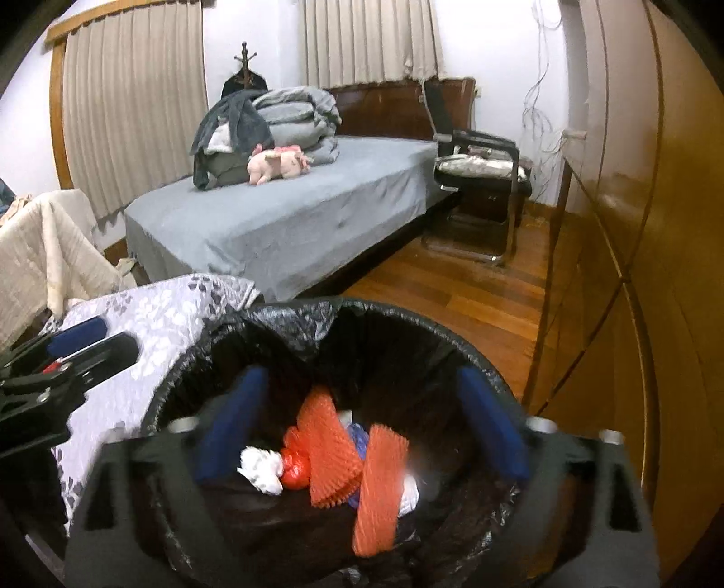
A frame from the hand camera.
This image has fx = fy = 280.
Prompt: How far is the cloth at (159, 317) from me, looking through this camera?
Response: 34.3cm.

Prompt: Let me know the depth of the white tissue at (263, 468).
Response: 25.1cm.

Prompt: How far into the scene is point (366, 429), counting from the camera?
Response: 32.9cm.

